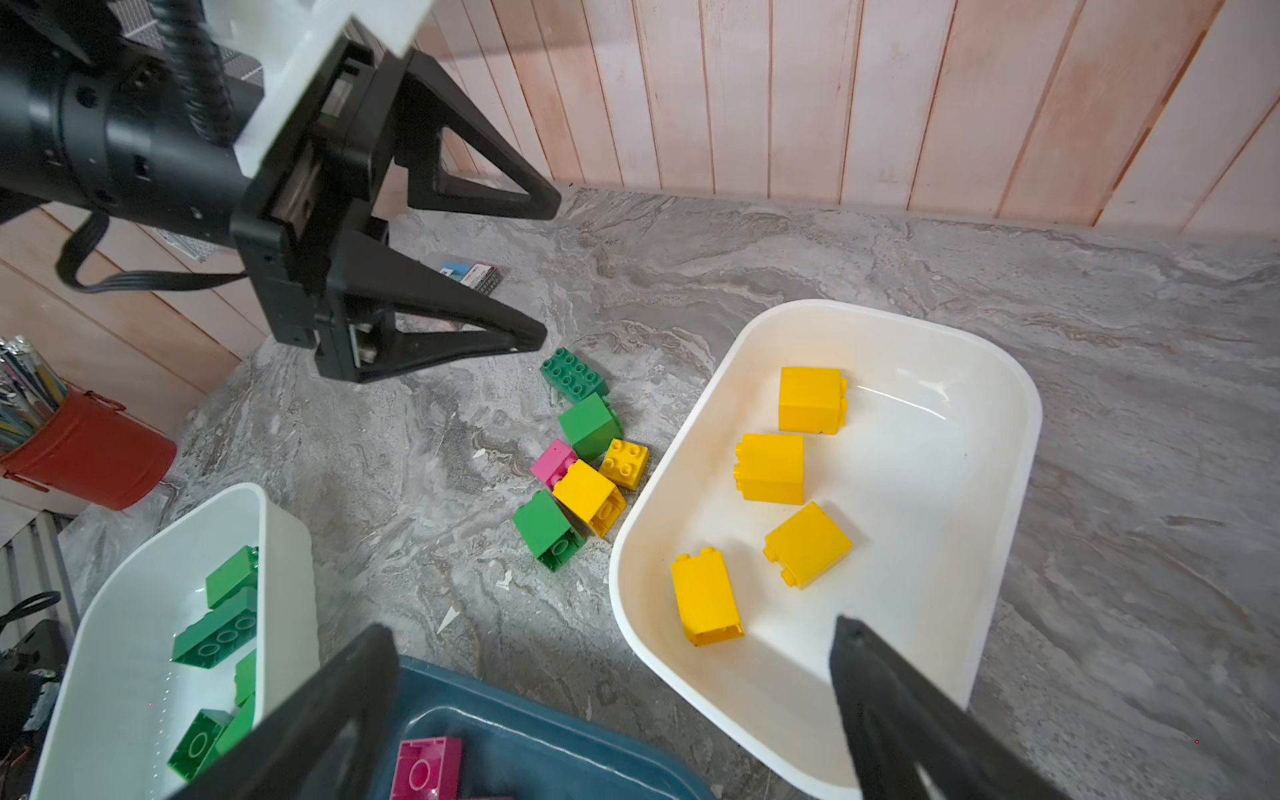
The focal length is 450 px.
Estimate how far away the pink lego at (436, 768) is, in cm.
27.1
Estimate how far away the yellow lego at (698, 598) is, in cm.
25.7
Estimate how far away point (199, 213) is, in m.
0.153
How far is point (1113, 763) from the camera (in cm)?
20.1
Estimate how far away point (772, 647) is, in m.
0.260
